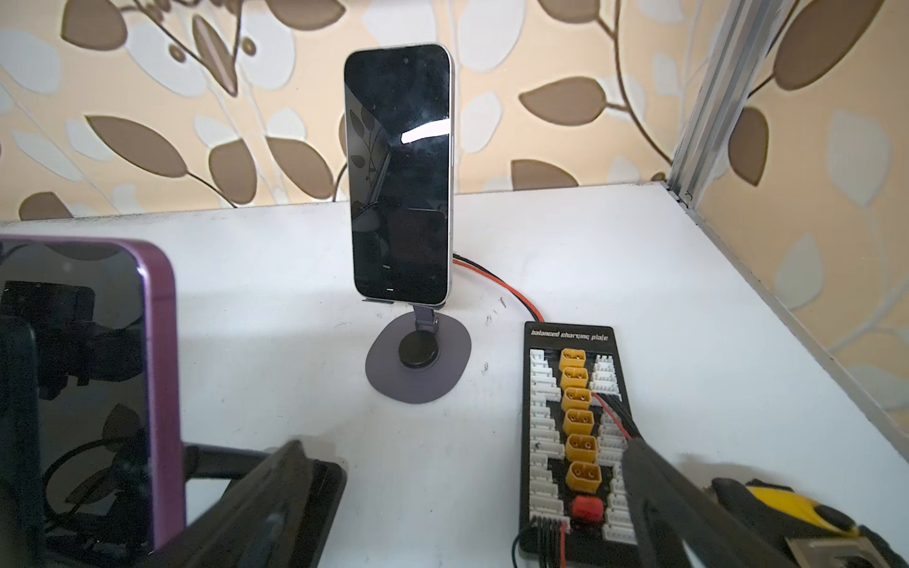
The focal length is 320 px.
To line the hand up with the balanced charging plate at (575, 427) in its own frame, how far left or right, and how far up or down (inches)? It's 2.7 in to the right and 2.9 in down.
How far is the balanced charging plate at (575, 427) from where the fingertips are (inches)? Looks like 4.8 in.
